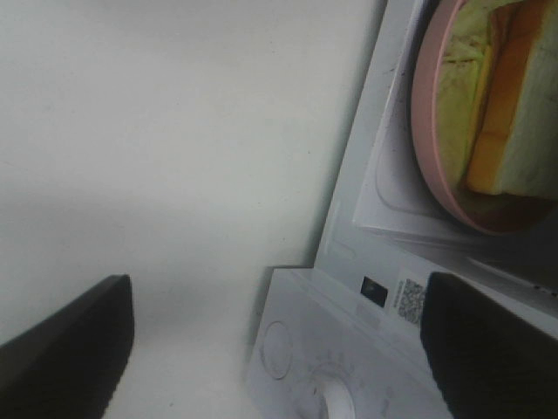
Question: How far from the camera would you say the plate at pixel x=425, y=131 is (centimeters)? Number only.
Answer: 27.9

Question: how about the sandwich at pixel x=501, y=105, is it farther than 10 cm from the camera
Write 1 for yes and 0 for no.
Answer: 1

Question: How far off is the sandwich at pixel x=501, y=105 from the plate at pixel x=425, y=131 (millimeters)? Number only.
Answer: 55

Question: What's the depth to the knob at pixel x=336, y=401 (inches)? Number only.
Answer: 9.0

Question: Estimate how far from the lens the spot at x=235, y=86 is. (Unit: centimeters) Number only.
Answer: 29.2

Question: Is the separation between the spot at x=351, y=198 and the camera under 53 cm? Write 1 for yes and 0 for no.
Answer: 1

